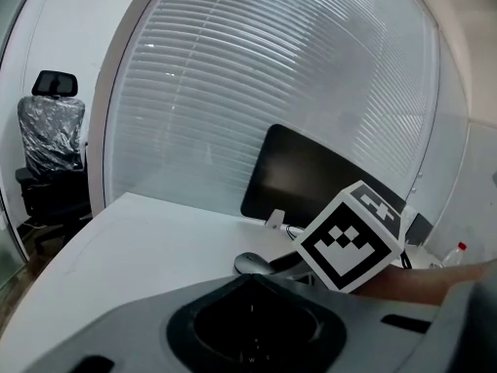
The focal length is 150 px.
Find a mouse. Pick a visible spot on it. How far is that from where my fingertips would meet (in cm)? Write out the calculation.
Where the fingertips would meet: pixel (260, 271), depth: about 11.0 cm
Mouse: pixel (248, 262), depth: about 23.5 cm
Ahead = object depth - fingertip depth = 23.5 - 11.0 = 12.5 cm
Right of the fingertips: about -1.2 cm
Down from the fingertips: about 4.4 cm
Total distance = sqrt(ahead^2 + right^2 + down^2) = sqrt(12.5^2 + (-1.2)^2 + 4.4^2) = 13.3 cm
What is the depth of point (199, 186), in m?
0.356
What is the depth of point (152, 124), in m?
0.280
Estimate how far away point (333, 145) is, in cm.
38.7
